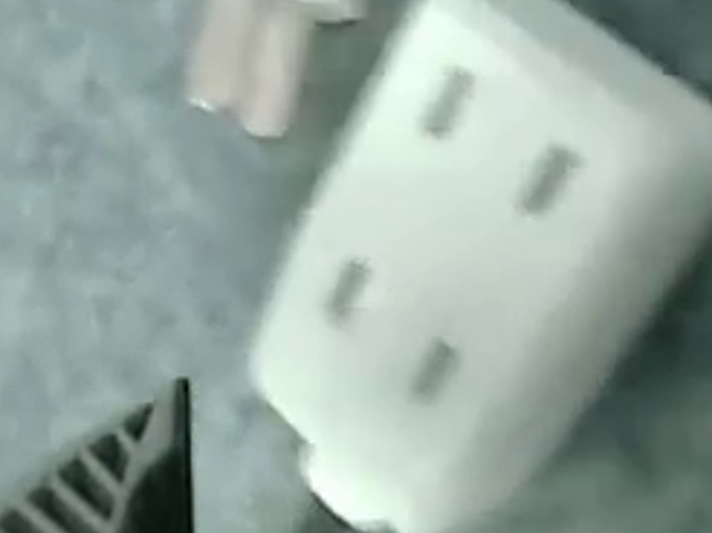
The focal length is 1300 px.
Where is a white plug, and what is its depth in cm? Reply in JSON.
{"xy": [522, 186], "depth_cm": 11.6}
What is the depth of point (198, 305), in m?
0.166
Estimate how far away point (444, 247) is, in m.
0.121
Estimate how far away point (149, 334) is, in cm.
17.0
